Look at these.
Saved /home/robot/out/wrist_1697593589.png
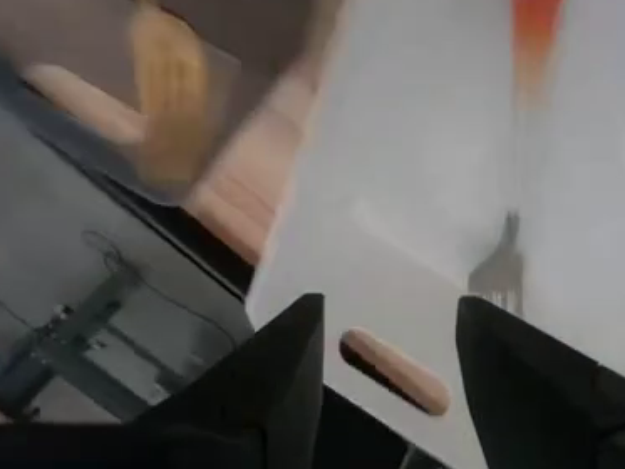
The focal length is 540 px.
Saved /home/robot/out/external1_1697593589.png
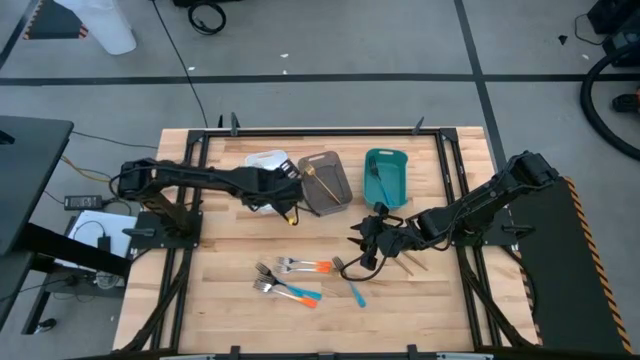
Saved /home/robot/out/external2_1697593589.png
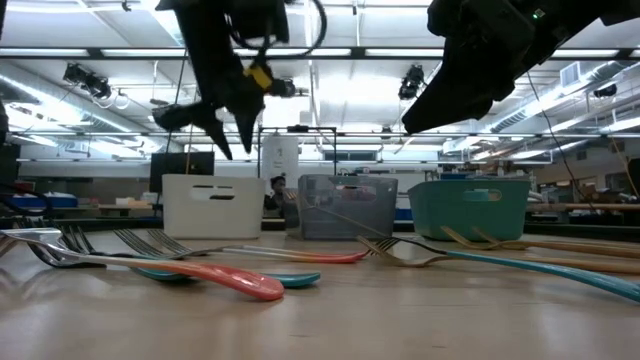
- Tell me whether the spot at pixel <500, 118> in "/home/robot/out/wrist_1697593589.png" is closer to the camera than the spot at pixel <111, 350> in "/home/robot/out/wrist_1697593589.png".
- Yes
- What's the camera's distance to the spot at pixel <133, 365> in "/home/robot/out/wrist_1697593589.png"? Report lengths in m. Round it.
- 3.09 metres, roughly.
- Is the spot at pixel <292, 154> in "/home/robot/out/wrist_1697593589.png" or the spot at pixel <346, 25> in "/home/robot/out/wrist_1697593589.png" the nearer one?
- The spot at pixel <346, 25> in "/home/robot/out/wrist_1697593589.png" sits closer.
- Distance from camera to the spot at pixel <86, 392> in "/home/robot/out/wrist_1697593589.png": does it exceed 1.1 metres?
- Yes
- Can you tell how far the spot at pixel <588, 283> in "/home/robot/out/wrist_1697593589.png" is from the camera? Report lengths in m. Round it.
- It's roughly 0.22 metres from the lens.
